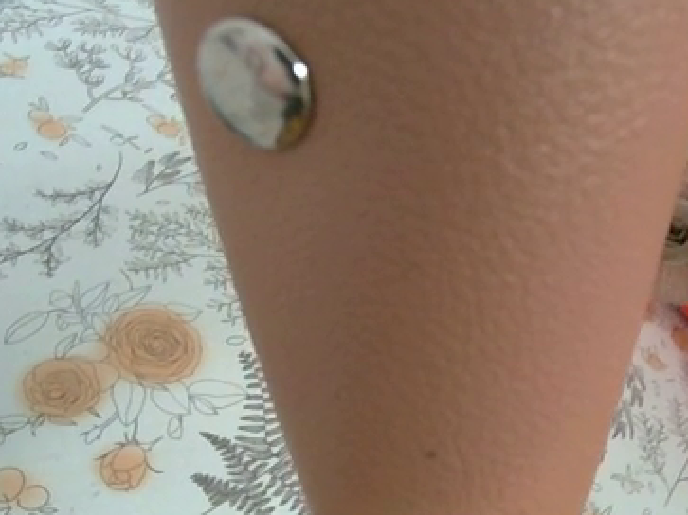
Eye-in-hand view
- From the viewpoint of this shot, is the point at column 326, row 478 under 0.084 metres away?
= Yes.
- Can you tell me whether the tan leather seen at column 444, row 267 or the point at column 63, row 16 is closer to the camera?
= tan leather seen at column 444, row 267
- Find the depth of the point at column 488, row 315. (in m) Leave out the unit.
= 0.040
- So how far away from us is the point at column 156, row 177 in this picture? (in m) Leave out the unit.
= 0.391
